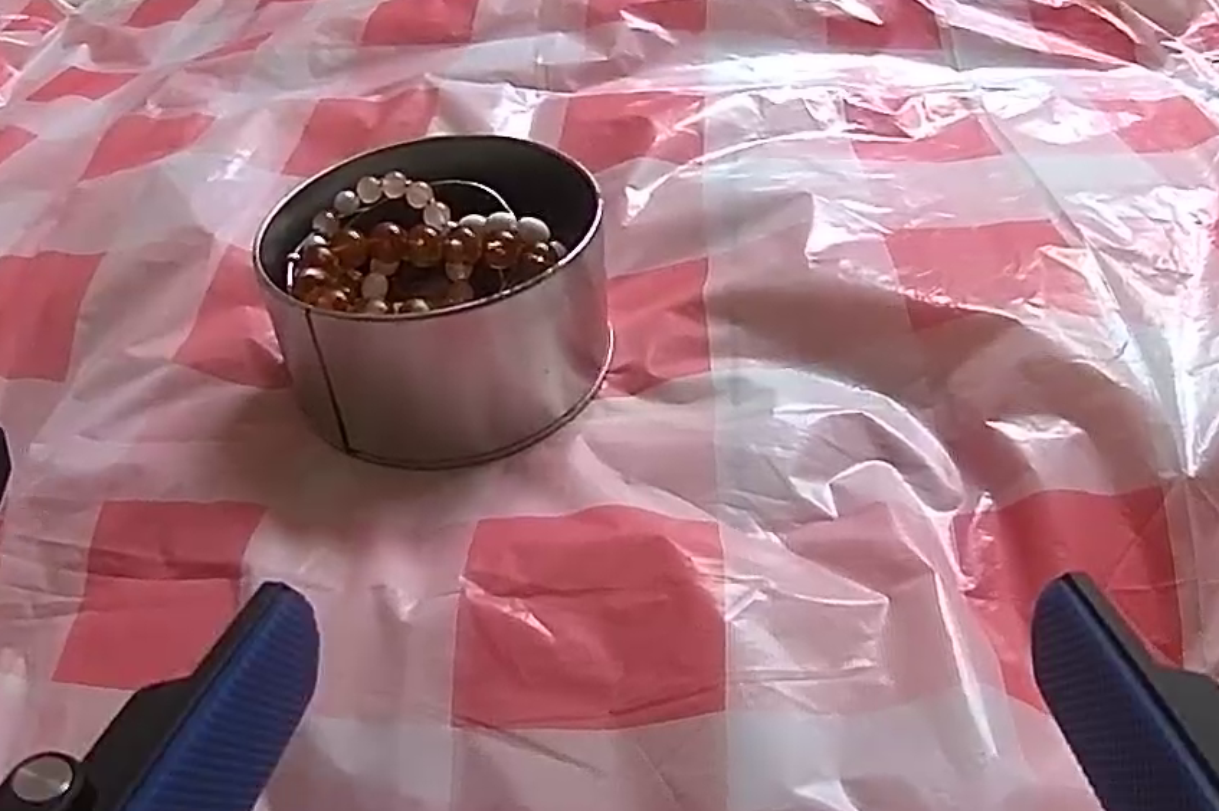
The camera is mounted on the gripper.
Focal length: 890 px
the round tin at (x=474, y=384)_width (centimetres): 8.8
